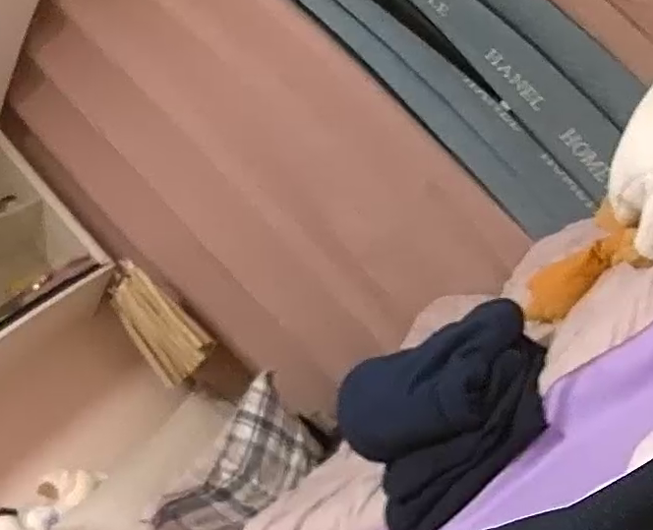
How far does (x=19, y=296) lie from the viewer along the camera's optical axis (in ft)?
5.921

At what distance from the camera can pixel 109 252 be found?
204.6 cm

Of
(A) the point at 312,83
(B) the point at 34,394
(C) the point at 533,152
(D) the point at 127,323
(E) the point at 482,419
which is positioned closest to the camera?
(E) the point at 482,419

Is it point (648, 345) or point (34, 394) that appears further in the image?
point (34, 394)

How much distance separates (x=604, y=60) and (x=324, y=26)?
0.669 meters

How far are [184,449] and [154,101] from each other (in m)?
1.059

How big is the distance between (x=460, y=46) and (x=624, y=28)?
379mm

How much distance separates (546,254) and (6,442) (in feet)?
5.296

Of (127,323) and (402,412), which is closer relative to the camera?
(402,412)

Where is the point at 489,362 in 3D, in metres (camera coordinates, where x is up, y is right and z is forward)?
(-0.129, 0.221, 0.797)

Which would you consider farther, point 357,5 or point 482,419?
point 357,5

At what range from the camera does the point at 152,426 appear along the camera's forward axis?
6.277ft

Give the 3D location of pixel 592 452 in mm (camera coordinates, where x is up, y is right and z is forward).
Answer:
(-204, 299, 613)

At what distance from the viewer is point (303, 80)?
153.9 centimetres

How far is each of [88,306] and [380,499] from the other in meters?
1.422

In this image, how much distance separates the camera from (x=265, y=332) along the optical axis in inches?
75.07

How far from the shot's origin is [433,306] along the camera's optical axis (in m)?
1.608

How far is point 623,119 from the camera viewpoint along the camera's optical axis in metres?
1.221

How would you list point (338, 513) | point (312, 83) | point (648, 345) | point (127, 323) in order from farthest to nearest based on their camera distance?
point (127, 323) → point (312, 83) → point (338, 513) → point (648, 345)

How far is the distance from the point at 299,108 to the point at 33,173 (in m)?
1.116

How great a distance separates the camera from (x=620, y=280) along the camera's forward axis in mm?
796

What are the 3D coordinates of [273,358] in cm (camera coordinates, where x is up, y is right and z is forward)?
(-29.4, -16.9, 192.7)

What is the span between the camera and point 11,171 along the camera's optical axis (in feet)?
6.818
